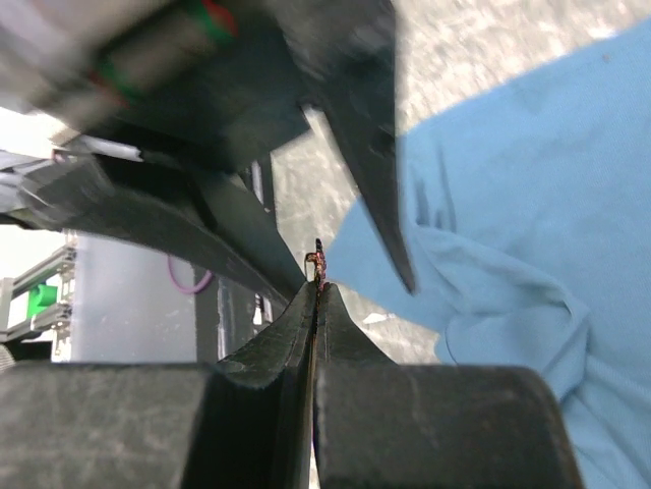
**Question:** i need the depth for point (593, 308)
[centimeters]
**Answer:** 29.2 cm

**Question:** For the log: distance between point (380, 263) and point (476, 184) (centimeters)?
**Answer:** 11.6 cm

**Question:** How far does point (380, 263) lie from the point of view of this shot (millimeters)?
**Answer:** 399 mm

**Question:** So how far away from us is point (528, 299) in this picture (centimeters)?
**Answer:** 29.6 cm

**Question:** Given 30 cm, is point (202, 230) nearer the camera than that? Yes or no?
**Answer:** yes

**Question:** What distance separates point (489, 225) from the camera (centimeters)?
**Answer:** 34.7 cm

